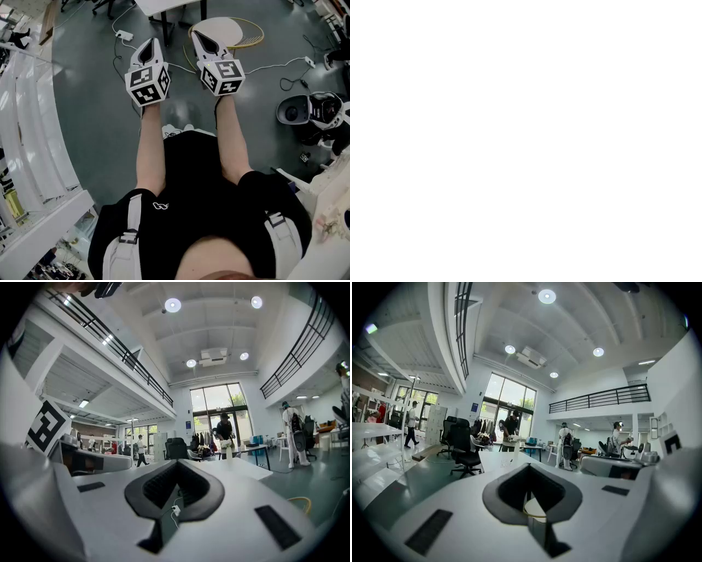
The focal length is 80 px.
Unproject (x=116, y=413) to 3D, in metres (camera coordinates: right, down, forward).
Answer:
(-3.353, -0.404, 3.939)

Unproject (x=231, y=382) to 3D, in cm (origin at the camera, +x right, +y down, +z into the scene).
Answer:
(357.5, -254.0, 459.9)

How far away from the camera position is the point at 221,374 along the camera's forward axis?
14.347 ft

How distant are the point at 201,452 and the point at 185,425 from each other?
179.1cm

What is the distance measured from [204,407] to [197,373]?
2.38 meters

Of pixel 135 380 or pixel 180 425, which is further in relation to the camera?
pixel 180 425

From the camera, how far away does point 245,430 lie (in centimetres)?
394.2

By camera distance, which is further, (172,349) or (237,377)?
(237,377)

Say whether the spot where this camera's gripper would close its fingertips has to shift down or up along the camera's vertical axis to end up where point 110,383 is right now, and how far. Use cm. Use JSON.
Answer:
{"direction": "up", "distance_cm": 93.0}

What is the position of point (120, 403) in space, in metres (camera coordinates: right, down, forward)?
(-2.367, -0.726, 3.066)

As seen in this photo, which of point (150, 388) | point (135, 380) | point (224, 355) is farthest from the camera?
point (224, 355)

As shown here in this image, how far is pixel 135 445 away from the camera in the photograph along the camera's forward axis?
555.1 cm

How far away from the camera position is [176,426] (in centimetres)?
502.1

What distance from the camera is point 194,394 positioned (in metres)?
5.35

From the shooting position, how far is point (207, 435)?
13.502 feet

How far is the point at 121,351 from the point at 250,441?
6.05m

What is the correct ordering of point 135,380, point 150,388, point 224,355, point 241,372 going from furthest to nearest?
point 241,372, point 224,355, point 150,388, point 135,380

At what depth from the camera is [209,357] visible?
3.61 m

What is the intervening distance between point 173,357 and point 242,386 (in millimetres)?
4627

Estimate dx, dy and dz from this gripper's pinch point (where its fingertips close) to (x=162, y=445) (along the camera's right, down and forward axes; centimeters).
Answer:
(-85.0, 136.0, 442.9)

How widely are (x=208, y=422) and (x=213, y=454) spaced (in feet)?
5.89

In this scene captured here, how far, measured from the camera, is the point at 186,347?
3541 millimetres

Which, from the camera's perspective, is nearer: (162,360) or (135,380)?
(135,380)

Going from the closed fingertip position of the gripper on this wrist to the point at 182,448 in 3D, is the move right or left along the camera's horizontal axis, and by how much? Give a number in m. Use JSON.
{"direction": "right", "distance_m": 0.128}

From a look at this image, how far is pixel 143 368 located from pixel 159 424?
11.468ft

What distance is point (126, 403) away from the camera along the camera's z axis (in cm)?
312.7

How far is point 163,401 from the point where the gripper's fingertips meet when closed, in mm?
3575
